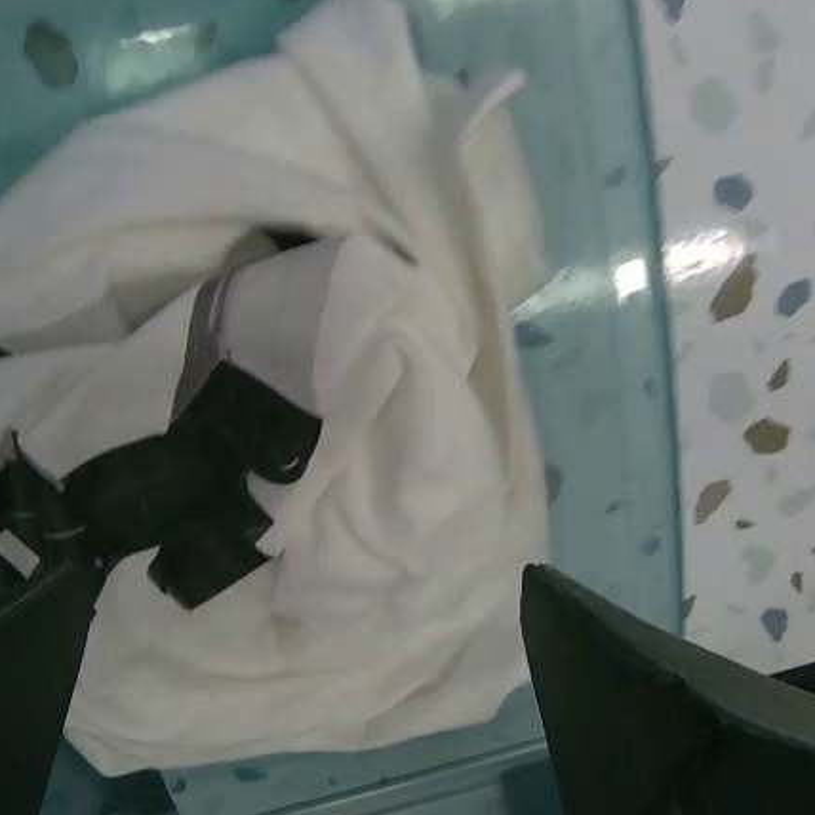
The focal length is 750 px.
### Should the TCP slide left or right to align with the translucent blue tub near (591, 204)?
right

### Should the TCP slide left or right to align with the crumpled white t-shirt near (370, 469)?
right

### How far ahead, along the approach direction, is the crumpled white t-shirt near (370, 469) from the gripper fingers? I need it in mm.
65 mm

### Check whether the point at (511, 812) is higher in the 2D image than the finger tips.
no

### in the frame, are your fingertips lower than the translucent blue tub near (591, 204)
yes

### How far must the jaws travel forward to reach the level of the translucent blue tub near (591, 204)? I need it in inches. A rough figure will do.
6 in

